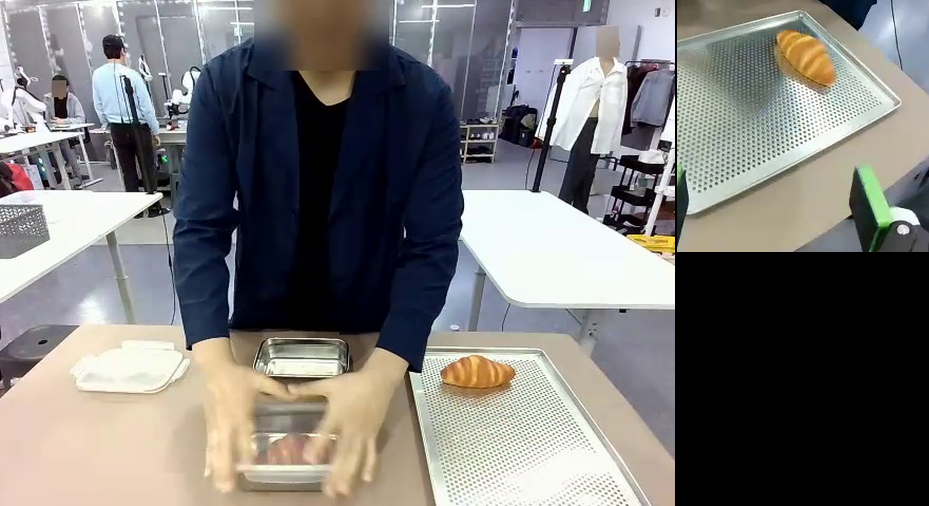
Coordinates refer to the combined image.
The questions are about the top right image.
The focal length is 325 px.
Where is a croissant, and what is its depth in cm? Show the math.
Position in the image: (807, 55)
Opposite edges: (795, 69), (821, 43)
Apparent span = √((821 − 795)² + (69 − 43)²) = 37 px
Actual span ≈ 6.5 cm
Depth = focal length × actual span / apparent span = 325 × 6.5 / 37 = 57.1 cm
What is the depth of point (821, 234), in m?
0.381
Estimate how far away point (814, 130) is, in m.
0.492
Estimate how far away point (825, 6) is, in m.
0.751
